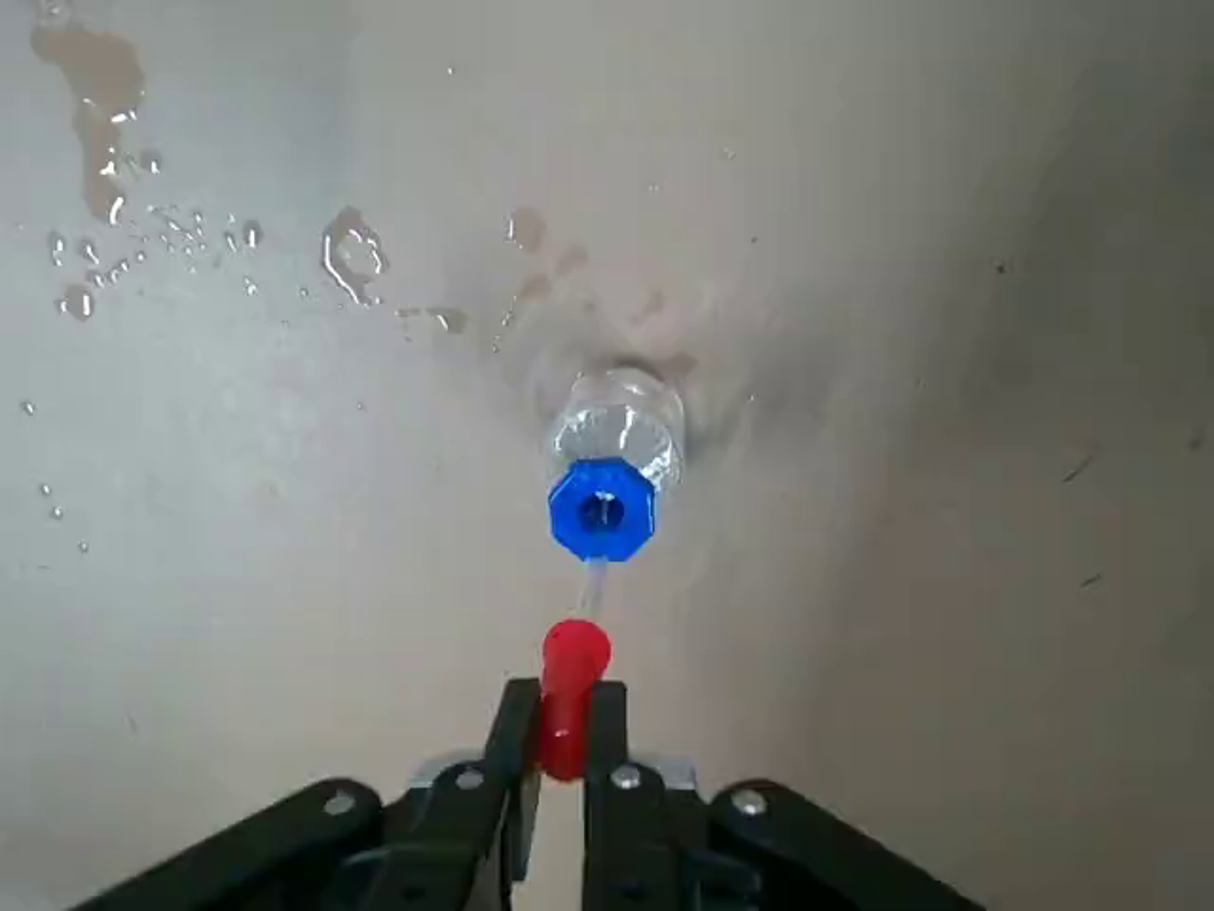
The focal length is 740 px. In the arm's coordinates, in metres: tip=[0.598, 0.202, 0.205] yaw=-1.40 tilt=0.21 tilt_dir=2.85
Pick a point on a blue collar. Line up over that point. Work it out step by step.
Blue collar: pixel (600, 509)
Where the gripper would land: (610, 540)
Error right in the picture ≈ -0.004 m
Error up in the picture ≈ 0.009 m
Picture right, in the arm's axes = (cos(yaw), sin(yaw)) = (cos(-1.40), sin(-1.40)) = (0.170, -0.985)
Picture up, in the arm's axes = (-sin(yaw), cos(yaw)) = (0.985, 0.170)
Move = error right * picture right + error up * picture up = -0.004 * (0.170, -0.985) + 0.009 * (0.985, 0.170) = (0.008, 0.005) m
Target = tip + move = (0.598, 0.202) + (0.008, 0.005) = (0.606, 0.207) m
Length of the move = sqrt(0.008^2 + 0.005^2) = 0.009 m
Already lined up (within 0.02 m)? 0.009 < 0.02, so yes
